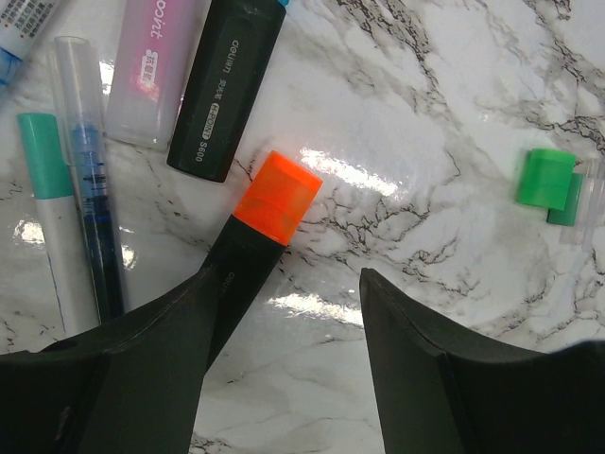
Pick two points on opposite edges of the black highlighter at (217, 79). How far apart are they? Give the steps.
Physical size ≈ 2.5 cm
Opposite edges: (191, 71), (256, 93)
Size in pixels = √((256 - 191)² + (93 - 71)²) = 69 px
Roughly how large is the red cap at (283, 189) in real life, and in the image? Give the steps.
Physical size ≈ 3.0 cm
Opposite edges: (259, 231), (299, 165)
Size in pixels = √((299 - 259)² + (231 - 165)²) = 77 px
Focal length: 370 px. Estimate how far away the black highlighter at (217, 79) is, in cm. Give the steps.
Distance from the camera = focal length · physical size / size in pixels = 370 · 2.5 / 69 = 13.4 cm
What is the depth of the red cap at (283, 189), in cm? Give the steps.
Distance from the camera = focal length · physical size / size in pixels = 370 · 3.0 / 77 = 14.4 cm
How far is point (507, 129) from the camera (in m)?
0.197
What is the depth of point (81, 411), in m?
0.060
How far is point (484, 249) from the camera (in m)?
0.208
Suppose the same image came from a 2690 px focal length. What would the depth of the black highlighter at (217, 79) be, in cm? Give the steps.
Distance from the camera = focal length · physical size / size in pixels = 2690 · 2.5 / 69 = 97.5 cm
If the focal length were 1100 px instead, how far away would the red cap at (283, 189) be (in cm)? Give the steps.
Distance from the camera = focal length · physical size / size in pixels = 1100 · 3.0 / 77 = 42.9 cm
